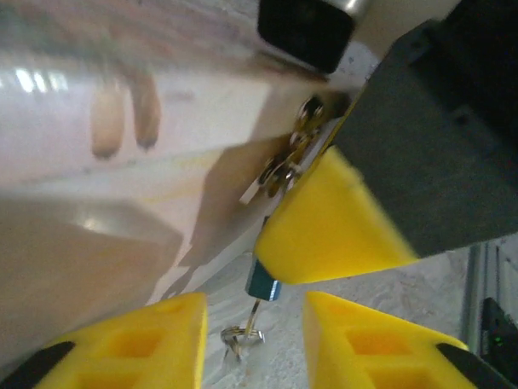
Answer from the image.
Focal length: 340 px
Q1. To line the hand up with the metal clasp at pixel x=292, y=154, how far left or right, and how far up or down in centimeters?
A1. 1.2 centimeters right and 3.5 centimeters up to line up with the metal clasp at pixel x=292, y=154.

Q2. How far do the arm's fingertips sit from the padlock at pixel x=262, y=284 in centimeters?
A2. Estimated at 0.9 centimeters.

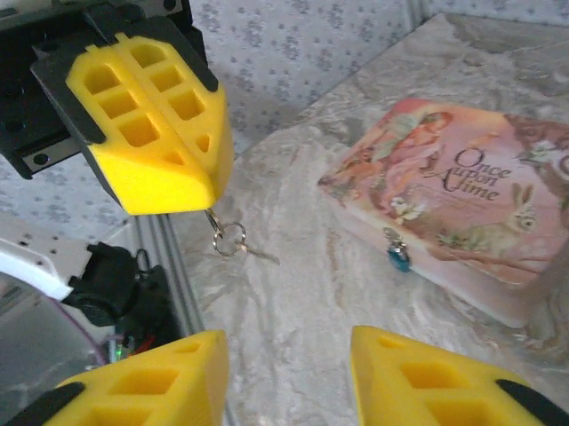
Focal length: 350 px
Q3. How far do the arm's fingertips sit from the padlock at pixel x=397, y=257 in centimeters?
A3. Estimated at 29.6 centimeters.

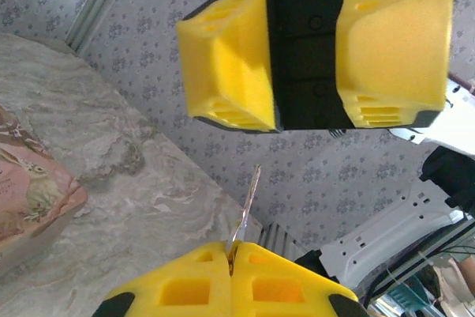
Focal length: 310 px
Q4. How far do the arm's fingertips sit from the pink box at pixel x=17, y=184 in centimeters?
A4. Estimated at 29.4 centimeters.

